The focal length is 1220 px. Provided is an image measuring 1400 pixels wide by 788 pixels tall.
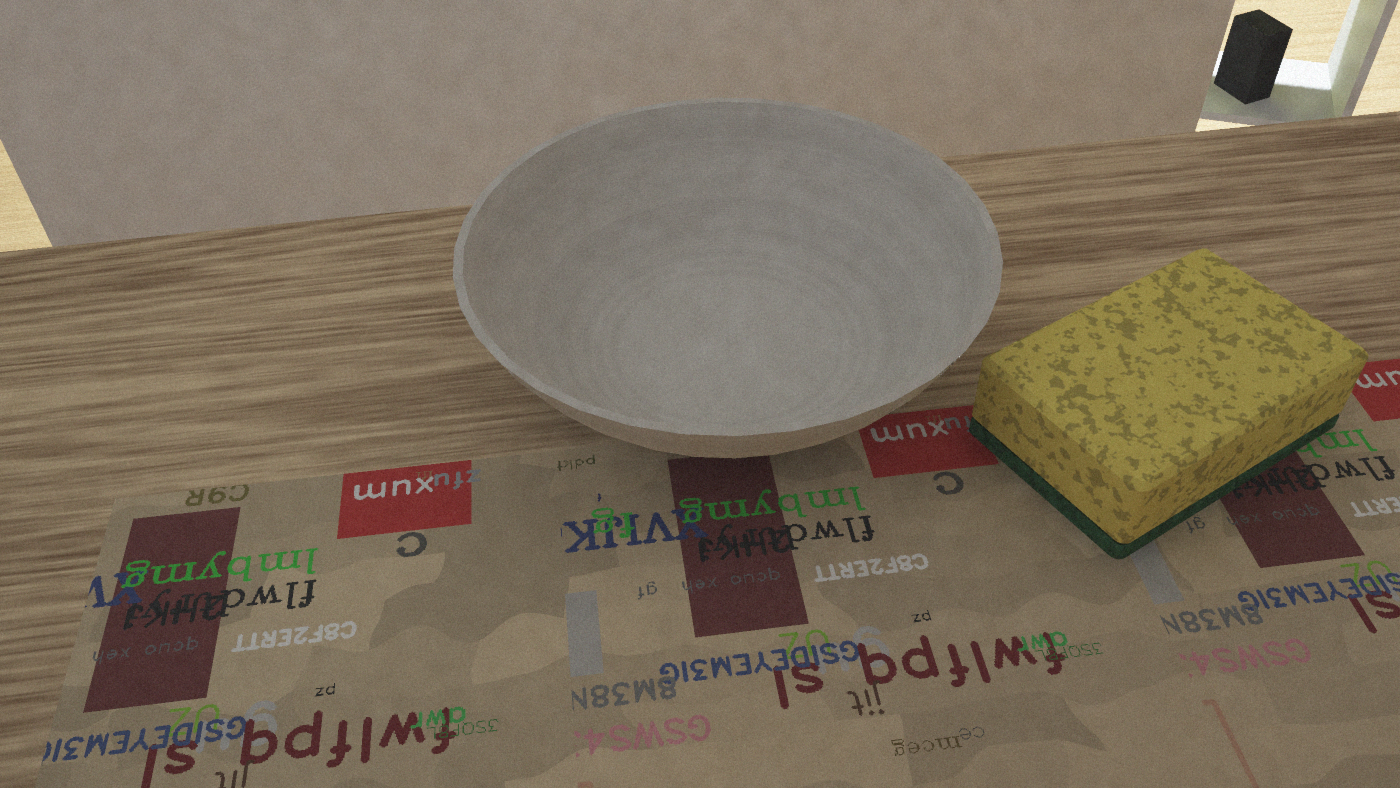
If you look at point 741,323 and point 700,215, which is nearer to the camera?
point 741,323

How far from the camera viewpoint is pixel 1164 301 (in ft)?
1.239

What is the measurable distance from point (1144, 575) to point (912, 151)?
160 millimetres

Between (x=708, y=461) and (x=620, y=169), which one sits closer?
(x=708, y=461)

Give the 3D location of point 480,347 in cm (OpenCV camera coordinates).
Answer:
(-7.5, -1.6, 41.6)

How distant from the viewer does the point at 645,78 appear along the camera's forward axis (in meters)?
0.756

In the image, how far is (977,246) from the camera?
0.383 metres

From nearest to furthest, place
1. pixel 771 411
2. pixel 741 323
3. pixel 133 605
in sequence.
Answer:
1. pixel 133 605
2. pixel 771 411
3. pixel 741 323

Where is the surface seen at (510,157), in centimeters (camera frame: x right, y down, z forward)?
(-12.1, -15.1, 78.1)

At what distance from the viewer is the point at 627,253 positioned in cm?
43.4

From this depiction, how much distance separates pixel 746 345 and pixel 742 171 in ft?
0.241

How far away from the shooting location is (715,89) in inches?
30.26

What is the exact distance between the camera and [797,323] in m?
0.416

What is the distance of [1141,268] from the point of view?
441 millimetres

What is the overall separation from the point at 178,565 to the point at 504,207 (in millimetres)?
150

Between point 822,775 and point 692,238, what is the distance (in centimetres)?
20.9

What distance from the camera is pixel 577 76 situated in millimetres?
748
